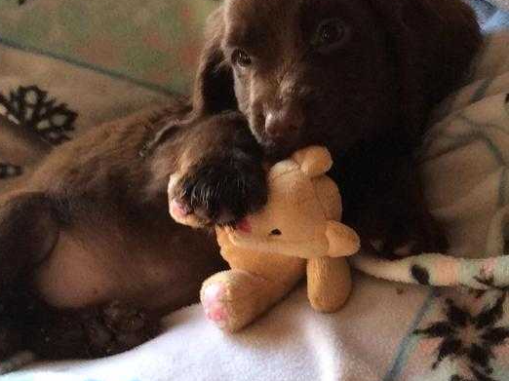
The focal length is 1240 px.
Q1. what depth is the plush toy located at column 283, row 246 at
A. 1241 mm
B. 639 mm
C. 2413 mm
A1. B.

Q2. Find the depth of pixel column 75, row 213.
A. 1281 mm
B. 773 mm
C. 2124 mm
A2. B.

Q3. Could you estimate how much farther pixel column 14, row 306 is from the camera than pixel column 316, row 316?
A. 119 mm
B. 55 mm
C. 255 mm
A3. A.

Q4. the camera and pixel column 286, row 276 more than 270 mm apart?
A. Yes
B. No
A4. A.

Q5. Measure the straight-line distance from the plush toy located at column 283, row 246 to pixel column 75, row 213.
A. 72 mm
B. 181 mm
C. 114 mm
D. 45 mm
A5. B.

